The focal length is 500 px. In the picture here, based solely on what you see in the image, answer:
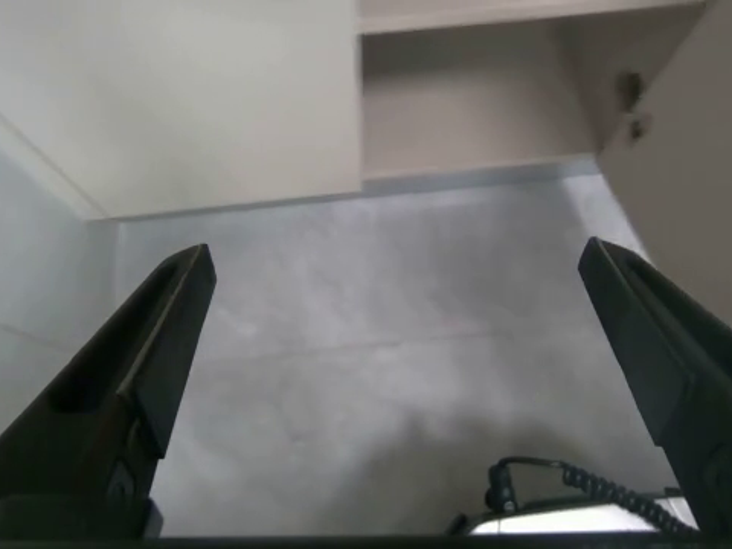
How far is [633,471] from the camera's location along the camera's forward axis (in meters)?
0.740

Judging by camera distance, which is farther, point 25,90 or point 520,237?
point 520,237

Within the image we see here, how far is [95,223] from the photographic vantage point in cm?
77.9

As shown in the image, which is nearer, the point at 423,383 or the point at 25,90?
the point at 25,90

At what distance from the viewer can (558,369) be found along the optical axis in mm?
793

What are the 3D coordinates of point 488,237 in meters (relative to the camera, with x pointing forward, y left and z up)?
(0.855, -0.210, 0.064)

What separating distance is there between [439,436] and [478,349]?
15.0cm

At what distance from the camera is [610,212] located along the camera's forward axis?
0.872 metres

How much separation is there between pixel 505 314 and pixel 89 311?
2.136 feet

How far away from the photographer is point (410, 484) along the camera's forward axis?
0.735m

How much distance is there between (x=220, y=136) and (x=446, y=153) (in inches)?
13.31

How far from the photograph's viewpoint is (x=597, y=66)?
0.745 metres

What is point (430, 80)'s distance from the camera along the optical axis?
31.55 inches

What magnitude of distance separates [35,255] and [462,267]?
624 mm

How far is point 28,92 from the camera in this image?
0.509m

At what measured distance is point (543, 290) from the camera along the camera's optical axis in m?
0.830

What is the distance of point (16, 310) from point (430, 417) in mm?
577

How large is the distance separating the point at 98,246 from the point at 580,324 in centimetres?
78.5

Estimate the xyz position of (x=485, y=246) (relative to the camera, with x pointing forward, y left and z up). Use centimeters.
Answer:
(85.1, -20.4, 4.8)

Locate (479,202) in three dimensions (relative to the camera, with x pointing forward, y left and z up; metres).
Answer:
(0.871, -0.198, 0.127)

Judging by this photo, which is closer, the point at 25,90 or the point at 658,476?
the point at 25,90
